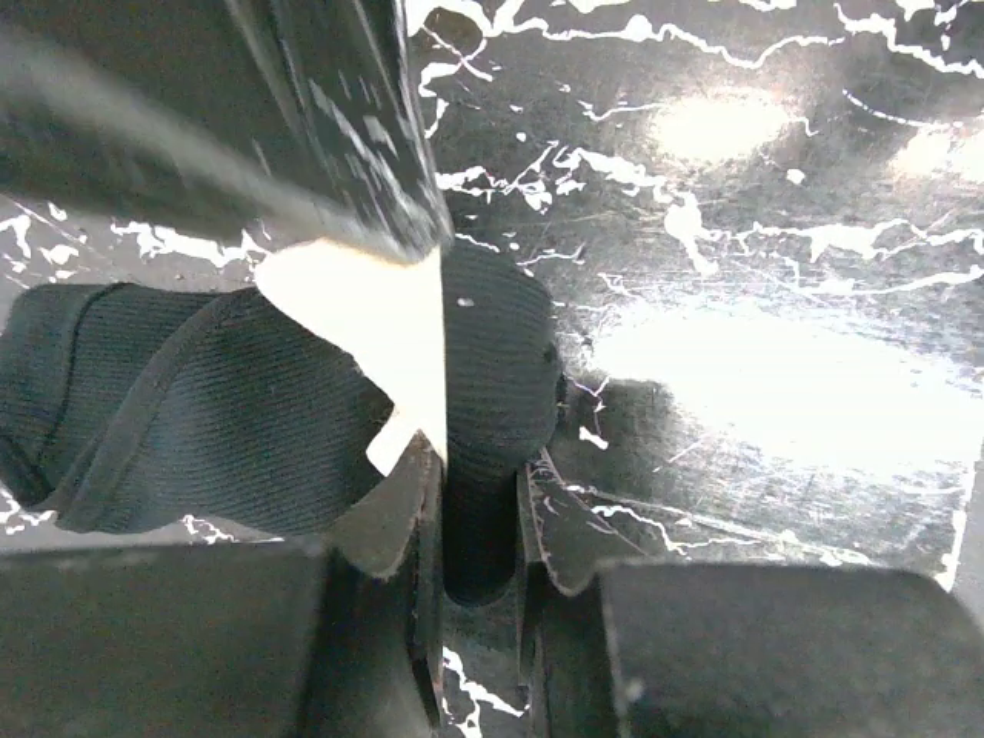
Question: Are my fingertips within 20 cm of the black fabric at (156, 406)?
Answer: yes

